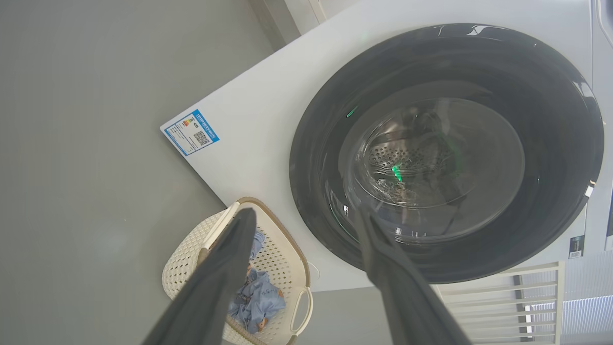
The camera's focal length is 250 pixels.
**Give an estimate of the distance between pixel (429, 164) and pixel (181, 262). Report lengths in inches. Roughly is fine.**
18 inches

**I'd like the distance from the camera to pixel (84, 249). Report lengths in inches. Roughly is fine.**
15 inches

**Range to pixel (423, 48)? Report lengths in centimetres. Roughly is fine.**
30 centimetres

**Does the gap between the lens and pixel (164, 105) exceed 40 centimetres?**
yes

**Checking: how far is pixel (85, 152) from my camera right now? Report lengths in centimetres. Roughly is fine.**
41 centimetres

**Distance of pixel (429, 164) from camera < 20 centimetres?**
no

